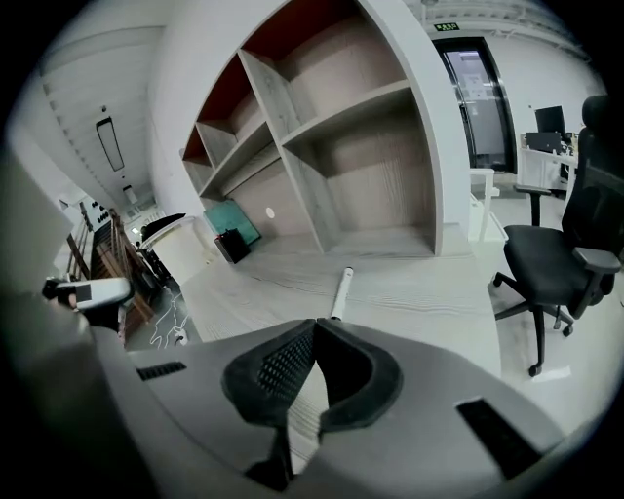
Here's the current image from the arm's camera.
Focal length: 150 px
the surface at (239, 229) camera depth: 67.1 centimeters.
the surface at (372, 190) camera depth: 33.9 centimeters.
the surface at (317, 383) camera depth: 13.4 centimeters.
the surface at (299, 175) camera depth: 30.1 centimeters.
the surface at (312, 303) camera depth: 24.2 centimeters.
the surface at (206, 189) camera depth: 53.9 centimeters.
